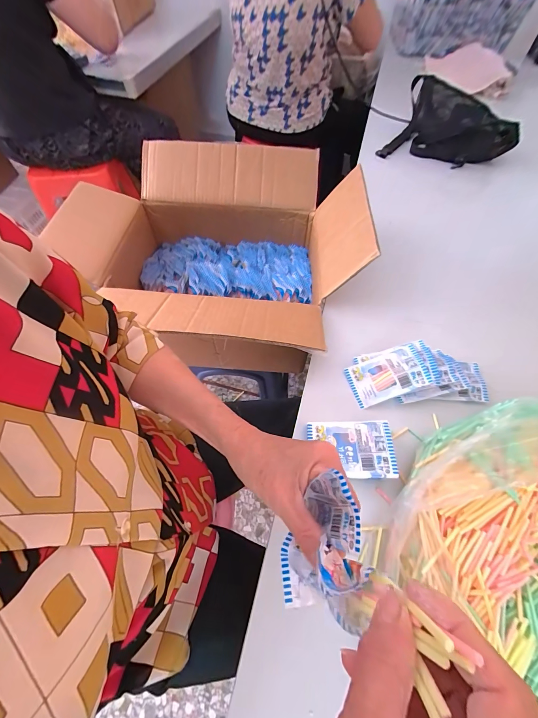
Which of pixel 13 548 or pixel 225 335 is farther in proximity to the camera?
pixel 225 335

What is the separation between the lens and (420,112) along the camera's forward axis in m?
0.796

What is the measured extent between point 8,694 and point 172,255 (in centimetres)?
71.1

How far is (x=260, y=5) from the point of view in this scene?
0.762m

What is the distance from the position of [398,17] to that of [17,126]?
1351 millimetres

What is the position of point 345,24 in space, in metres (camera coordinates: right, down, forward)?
(0.232, -1.016, 0.895)

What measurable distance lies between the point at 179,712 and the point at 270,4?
182.3 cm

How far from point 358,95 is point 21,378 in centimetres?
138.9

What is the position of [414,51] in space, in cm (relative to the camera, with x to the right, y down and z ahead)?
(61.4, -129.4, 123.8)

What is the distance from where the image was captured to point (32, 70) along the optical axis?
80.5 cm

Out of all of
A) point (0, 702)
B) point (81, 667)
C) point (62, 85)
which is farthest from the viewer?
point (62, 85)

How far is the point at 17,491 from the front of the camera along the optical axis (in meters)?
0.176

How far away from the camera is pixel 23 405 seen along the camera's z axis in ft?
0.615

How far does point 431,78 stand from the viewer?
2.382 ft

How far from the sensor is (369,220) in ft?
1.468

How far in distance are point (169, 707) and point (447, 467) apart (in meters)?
1.008

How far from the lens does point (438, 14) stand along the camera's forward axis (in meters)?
1.092

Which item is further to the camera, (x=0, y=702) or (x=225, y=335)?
(x=225, y=335)

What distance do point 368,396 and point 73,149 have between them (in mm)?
1236

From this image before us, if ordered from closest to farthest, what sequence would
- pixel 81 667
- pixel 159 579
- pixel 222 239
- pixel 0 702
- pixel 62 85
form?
pixel 0 702 < pixel 81 667 < pixel 159 579 < pixel 222 239 < pixel 62 85

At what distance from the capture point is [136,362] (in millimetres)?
314

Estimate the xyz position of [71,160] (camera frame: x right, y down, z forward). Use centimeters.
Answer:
(-68.5, -68.8, 102.1)

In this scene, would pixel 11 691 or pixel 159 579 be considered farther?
pixel 159 579
